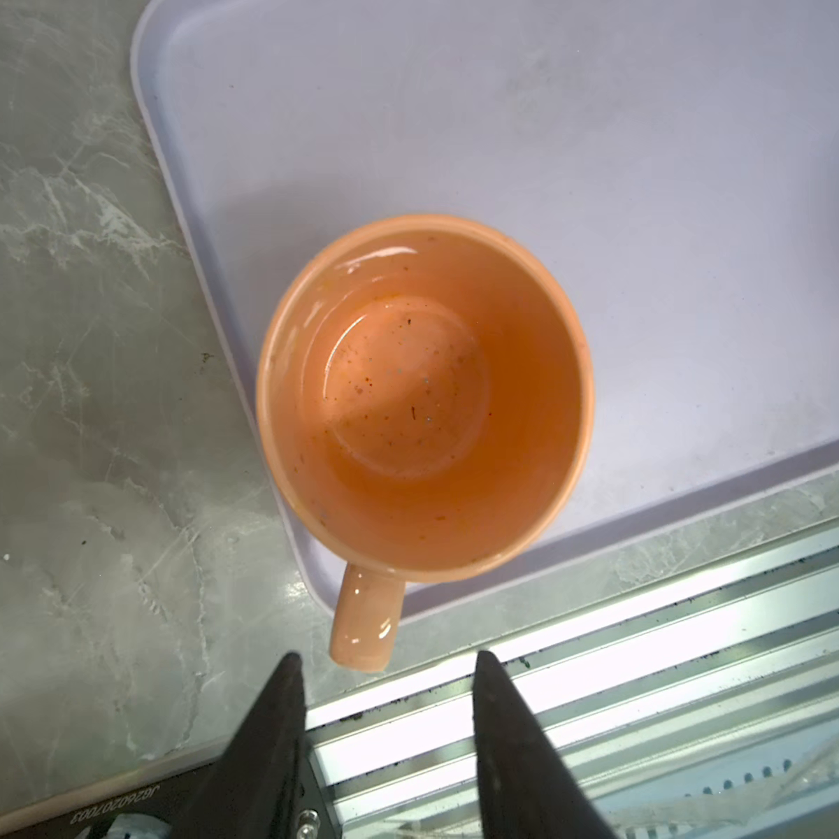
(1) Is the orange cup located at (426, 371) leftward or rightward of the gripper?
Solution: right
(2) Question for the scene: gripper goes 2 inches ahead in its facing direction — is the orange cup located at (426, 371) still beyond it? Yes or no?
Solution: yes
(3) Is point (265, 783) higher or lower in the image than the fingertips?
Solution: lower
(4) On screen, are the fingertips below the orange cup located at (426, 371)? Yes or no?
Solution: yes
